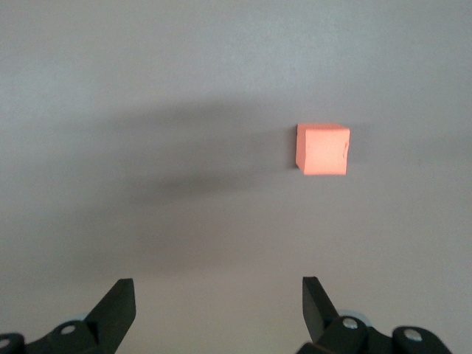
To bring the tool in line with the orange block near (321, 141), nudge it right.
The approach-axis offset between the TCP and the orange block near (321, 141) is 9.4 in.
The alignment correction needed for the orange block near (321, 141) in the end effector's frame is 5.1 in to the right and 3.2 in up.
